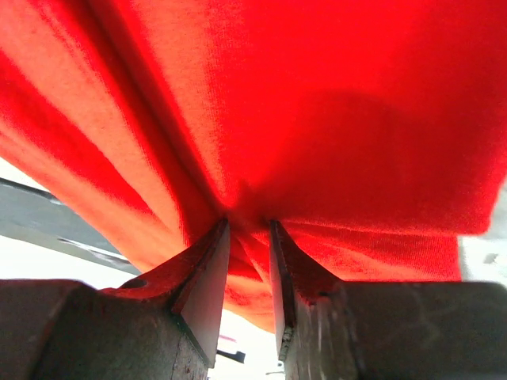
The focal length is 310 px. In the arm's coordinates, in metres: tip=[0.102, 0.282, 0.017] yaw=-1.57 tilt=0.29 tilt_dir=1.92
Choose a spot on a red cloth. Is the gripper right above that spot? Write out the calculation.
Red cloth: at (345, 119)
Spot straight below the gripper: (248, 227)
Error right in the image ≈ 0.030 m
Error up in the image ≈ 0.067 m
Image right, in the arm's axes = (cos(yaw), sin(yaw)) = (cos(-1.57), sin(-1.57)) = (0.001, -1.000)
Image up, in the arm's axes = (-sin(yaw), cos(yaw)) = (1.000, 0.001)
Move = error right × image right + error up × image up = 0.030 × (0.001, -1.000) + 0.067 × (1.000, 0.001) = (0.067, -0.030) m
New position = tip + move = (0.102, 0.282) + (0.067, -0.030) = (0.169, 0.252) m
Distance to move = √(0.067² + (-0.030)²) = 0.073 m
Lined up (within 0.02 m)? 0.073 ≥ 0.02, so no
